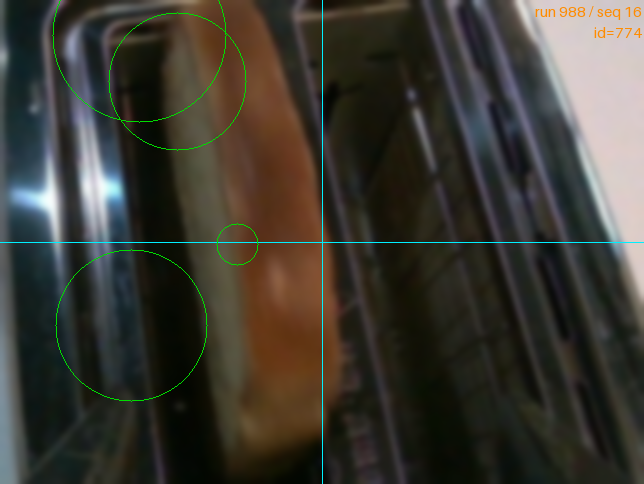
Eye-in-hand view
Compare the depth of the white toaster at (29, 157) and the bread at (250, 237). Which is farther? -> The white toaster
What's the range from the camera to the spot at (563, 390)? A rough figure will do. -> 190 millimeters
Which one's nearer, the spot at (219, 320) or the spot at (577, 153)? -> The spot at (219, 320)
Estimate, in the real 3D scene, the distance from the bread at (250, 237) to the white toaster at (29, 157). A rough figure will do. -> 74 millimeters
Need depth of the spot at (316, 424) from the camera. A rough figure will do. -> 161 millimeters
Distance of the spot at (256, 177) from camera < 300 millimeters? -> Yep
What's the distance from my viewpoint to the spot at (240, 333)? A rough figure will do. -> 154 millimeters
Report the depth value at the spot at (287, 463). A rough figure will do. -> 175 millimeters
